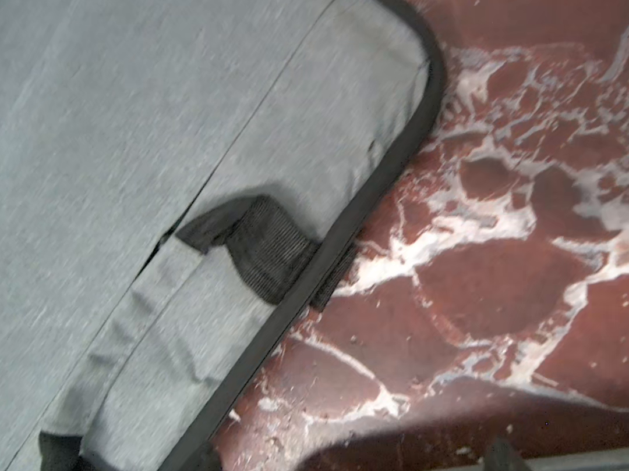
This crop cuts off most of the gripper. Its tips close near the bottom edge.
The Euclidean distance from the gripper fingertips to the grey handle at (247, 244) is 134 mm.
